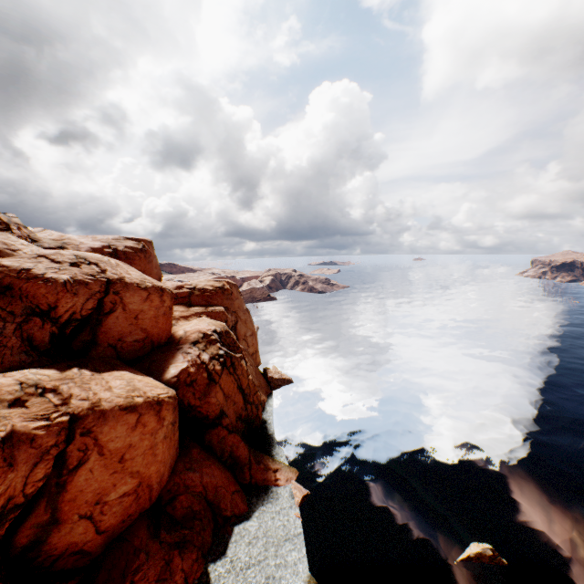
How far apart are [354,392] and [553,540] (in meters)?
29.2

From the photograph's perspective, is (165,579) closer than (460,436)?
Yes

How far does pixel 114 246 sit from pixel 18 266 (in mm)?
13193

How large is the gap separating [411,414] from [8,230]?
56.6 meters

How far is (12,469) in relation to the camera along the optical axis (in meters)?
17.6

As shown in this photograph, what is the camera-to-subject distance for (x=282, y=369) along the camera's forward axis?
63062 millimetres

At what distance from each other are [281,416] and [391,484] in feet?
60.9

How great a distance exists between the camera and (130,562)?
2095 centimetres

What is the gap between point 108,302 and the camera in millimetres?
32250

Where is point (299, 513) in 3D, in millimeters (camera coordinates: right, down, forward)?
(782, 22308, 29438)

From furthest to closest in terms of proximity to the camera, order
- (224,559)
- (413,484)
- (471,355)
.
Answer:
(471,355)
(413,484)
(224,559)

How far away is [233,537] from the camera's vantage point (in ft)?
83.1

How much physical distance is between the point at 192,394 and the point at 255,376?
21.4 m

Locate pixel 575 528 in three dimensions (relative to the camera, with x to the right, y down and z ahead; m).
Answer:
(26.18, 21.88, 26.98)

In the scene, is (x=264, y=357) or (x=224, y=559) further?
(x=264, y=357)

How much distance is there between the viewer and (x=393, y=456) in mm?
36625

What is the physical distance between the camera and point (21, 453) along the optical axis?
18125 millimetres

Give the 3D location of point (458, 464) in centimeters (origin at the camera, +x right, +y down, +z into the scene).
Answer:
(1994, 2071, 3497)

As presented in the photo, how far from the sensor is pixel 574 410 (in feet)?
148

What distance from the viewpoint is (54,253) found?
103ft

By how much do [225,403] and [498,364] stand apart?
191 ft

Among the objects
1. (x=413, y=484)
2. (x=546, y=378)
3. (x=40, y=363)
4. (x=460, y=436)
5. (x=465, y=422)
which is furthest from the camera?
(x=546, y=378)

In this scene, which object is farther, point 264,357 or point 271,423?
point 264,357
